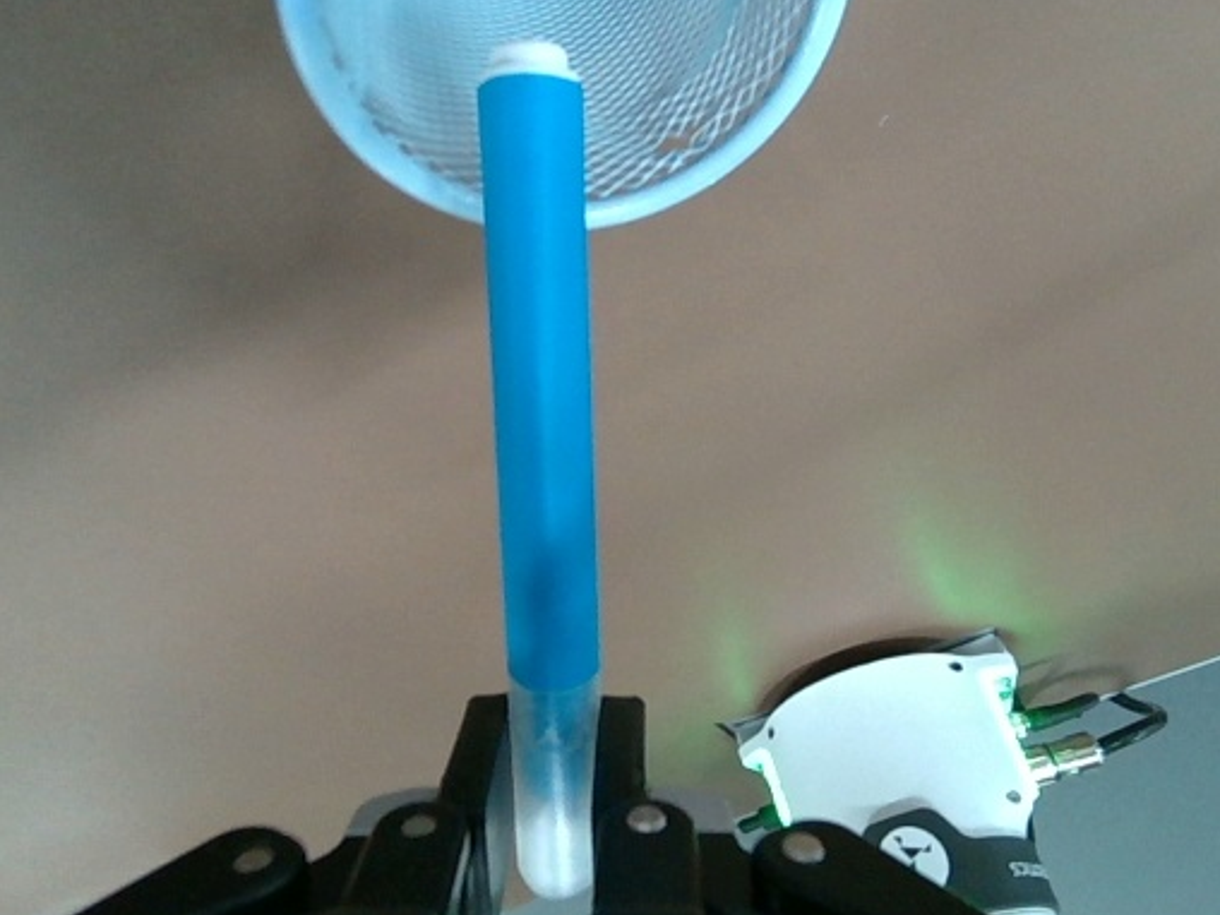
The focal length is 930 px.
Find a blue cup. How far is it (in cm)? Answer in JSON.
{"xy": [767, 44], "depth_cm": 16.9}
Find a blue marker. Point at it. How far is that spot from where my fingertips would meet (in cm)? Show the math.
Where the fingertips would meet: pixel (554, 745), depth: about 16.4 cm
Blue marker: pixel (541, 407), depth: about 13.3 cm
Ahead = object depth - fingertip depth = 13.3 - 16.4 = -3.1 cm
Right of the fingertips: about 0.0 cm
Down from the fingertips: about -6.0 cm
Total distance = sqrt(ahead^2 + right^2 + down^2) = sqrt((-3.1)^2 + 0.0^2 + (-6.0)^2) = 6.8 cm
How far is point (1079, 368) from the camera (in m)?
0.396
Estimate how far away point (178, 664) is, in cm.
44.5
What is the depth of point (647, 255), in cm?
31.0
